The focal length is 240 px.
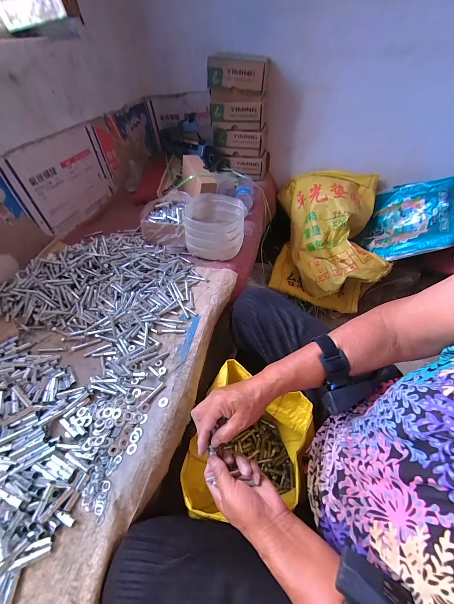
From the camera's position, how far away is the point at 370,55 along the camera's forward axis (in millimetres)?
656

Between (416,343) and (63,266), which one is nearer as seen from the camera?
(416,343)

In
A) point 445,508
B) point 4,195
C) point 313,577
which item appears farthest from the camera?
point 4,195

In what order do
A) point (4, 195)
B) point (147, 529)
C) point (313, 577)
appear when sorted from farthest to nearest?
point (4, 195), point (147, 529), point (313, 577)

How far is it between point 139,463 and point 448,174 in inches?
62.56

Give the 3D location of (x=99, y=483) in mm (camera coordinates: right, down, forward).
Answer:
(-181, 258, 347)

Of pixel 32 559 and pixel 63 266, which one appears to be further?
pixel 63 266

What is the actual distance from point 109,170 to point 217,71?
0.466 m

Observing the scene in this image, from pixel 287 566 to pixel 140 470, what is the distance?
0.700ft

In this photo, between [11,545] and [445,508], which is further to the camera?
[11,545]

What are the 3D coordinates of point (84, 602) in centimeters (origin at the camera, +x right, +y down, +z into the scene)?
(-15.8, 33.4, 27.1)

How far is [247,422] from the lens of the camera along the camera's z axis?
1.137 feet

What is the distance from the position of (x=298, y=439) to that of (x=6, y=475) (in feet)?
1.652

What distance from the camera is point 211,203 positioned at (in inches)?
27.16

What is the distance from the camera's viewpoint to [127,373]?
0.447 metres

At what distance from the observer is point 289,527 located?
0.295 meters

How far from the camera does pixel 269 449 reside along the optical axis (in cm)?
62.6

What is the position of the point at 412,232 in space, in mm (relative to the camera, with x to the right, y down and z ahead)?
(646, -244, 854)

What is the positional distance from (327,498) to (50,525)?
0.361 meters

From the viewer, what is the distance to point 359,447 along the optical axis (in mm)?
318

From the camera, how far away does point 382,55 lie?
0.666 metres

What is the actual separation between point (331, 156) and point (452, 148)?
0.480m

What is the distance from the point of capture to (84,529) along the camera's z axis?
31.7cm
